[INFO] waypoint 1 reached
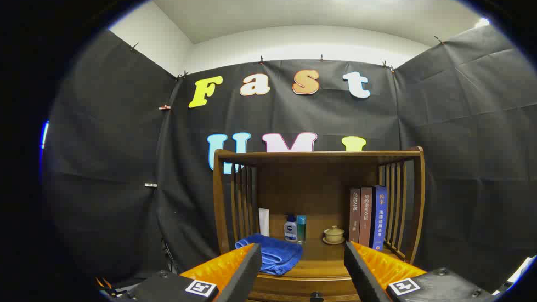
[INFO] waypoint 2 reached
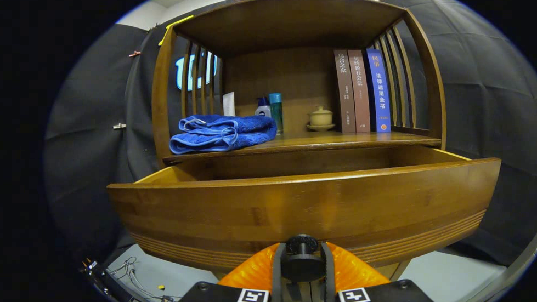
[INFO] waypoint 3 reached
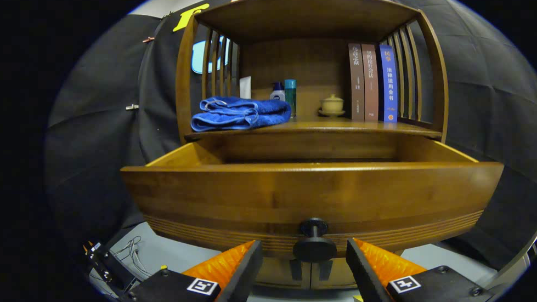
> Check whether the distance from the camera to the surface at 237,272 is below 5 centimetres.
no
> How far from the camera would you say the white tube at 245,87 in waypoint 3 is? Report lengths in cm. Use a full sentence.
The distance between the lens and the white tube at 245,87 in waypoint 3 is 57.4 centimetres.
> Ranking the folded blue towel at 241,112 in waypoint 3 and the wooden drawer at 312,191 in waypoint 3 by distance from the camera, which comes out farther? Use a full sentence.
Comparing how far the folded blue towel at 241,112 in waypoint 3 and the wooden drawer at 312,191 in waypoint 3 are from the camera, the farther is the folded blue towel.
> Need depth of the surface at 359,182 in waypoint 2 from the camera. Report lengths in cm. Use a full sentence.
The surface at 359,182 in waypoint 2 appears at a camera distance of 12.4 centimetres.
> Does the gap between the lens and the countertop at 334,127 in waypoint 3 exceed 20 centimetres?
yes
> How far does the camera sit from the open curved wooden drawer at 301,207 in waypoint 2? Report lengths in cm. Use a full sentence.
The scene depth at the open curved wooden drawer at 301,207 in waypoint 2 is 13.4 centimetres.
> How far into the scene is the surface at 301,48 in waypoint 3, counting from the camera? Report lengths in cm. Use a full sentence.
The depth of the surface at 301,48 in waypoint 3 is 56.0 centimetres.
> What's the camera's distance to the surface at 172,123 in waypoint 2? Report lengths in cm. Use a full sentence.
The camera sees the surface at 172,123 in waypoint 2 at a depth of 98.5 centimetres.
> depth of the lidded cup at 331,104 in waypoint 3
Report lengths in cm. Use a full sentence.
From where the picture was taken, the lidded cup at 331,104 in waypoint 3 is about 51.0 centimetres away.
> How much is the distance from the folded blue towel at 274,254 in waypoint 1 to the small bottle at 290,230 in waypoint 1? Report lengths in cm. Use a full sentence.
The small bottle at 290,230 in waypoint 1 lies at a distance from the folded blue towel at 274,254 in waypoint 1 of about 25.2 centimetres.
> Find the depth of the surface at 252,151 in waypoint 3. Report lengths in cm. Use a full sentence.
The surface at 252,151 in waypoint 3 has a depth from the camera of 46.6 centimetres.
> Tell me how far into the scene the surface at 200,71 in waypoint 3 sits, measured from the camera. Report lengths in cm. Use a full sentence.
The photo places the surface at 200,71 in waypoint 3 at a depth of 97.2 centimetres.
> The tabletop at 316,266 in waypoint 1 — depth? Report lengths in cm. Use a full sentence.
The camera sees the tabletop at 316,266 in waypoint 1 at a depth of 42.4 centimetres.
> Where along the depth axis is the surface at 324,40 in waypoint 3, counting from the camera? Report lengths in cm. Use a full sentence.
The camera is separated from the surface at 324,40 in waypoint 3 by 52.9 centimetres.
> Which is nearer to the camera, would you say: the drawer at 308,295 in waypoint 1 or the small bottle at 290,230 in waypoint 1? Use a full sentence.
Of the drawer at 308,295 in waypoint 1 and the small bottle at 290,230 in waypoint 1, the lower depth value goes to the drawer.
